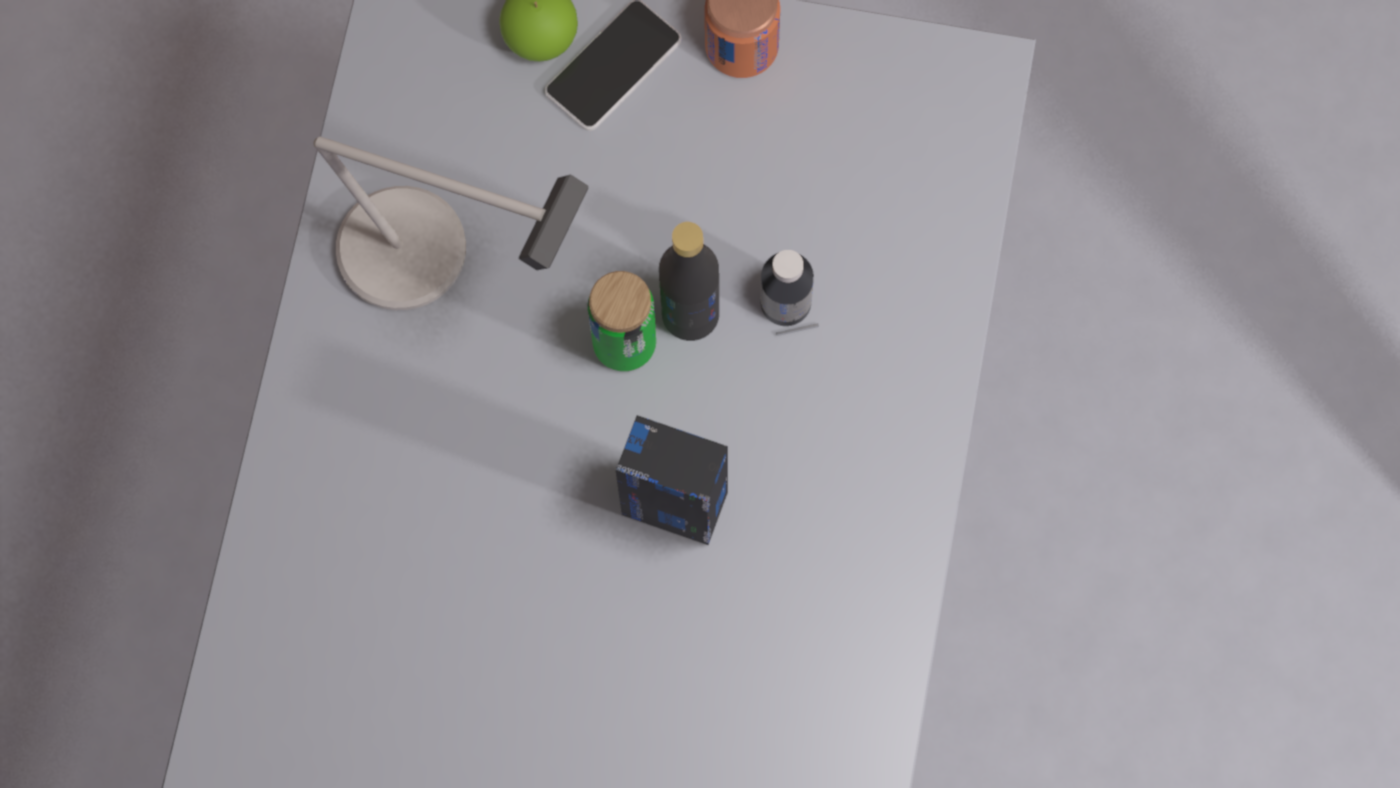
> How far apart are the bottle at pixel (689, 285) and the box at pixel (672, 479) in real space, point to point? Reply in plain English.
Straight-line distance, the bottle at pixel (689, 285) to the box at pixel (672, 479): 0.2 m.
> Of the box at pixel (672, 479) and pixel (1396, 638), which is a longer way from the camera? Answer in a sentence.
Of the box at pixel (672, 479) and pixel (1396, 638), the camera is farther from pixel (1396, 638).
> Does the camera see pixel (1309, 610) at a greater distance than the phone at pixel (613, 64)? Return a boolean.
True
